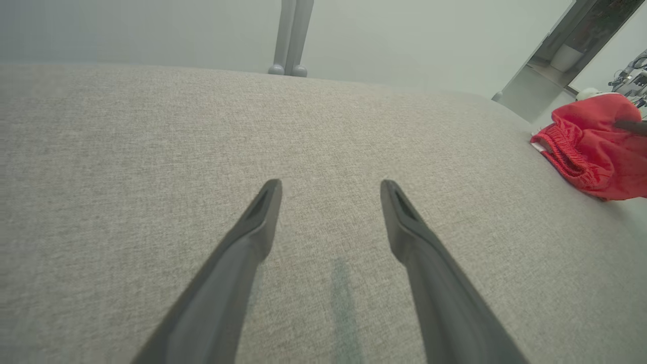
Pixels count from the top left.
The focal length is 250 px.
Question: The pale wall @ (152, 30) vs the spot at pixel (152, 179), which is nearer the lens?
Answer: the spot at pixel (152, 179)

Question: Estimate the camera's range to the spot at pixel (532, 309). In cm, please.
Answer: 15.4 cm

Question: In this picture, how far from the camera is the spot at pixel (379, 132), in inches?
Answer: 9.7 in

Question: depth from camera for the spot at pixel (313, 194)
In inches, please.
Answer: 6.4 in

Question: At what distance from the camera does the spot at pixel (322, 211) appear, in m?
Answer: 0.156 m

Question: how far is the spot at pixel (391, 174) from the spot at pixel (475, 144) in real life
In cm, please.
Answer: 16.8 cm

